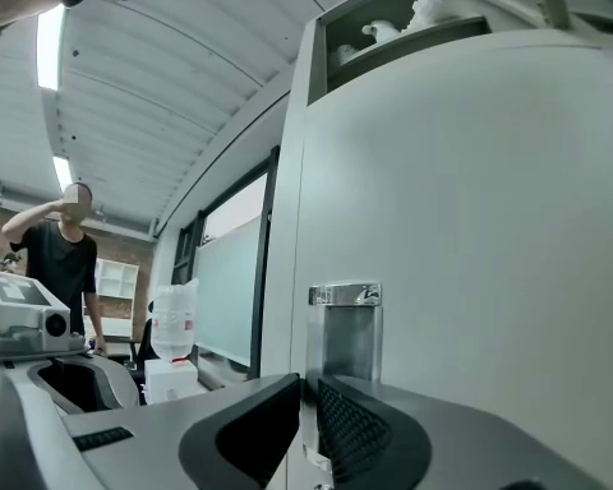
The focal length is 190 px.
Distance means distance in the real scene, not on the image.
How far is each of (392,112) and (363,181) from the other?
0.214 feet

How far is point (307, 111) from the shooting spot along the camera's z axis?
177mm

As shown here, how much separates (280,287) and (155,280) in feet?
12.850

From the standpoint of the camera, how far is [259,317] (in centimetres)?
117.2

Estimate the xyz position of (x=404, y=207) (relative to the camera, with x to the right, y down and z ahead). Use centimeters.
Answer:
(5.6, -2.3, 10.5)

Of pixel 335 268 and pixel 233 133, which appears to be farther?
pixel 233 133

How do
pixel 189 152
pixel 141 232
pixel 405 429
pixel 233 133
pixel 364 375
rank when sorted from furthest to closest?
1. pixel 141 232
2. pixel 189 152
3. pixel 233 133
4. pixel 364 375
5. pixel 405 429

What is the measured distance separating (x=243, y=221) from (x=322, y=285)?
196.6 cm

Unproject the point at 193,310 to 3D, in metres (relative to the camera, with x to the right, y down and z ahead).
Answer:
(-0.711, 0.388, 1.055)

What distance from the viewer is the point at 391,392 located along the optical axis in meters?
0.064

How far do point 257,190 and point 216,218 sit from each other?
911 mm

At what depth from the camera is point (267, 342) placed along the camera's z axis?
127 mm

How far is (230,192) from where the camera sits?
2.296 metres

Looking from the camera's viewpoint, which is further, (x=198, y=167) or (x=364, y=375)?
(x=198, y=167)

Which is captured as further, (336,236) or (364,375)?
(336,236)

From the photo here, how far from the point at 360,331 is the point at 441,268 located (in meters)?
0.054

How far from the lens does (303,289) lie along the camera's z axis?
0.121 metres

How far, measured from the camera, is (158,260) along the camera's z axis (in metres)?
2.988

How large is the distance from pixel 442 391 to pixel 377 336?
0.143 ft

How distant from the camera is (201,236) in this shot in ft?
8.866

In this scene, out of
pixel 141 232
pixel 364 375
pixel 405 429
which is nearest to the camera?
pixel 405 429

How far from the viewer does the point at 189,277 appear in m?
2.483

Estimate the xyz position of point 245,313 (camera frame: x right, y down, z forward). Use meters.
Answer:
(-0.495, 0.540, 1.446)
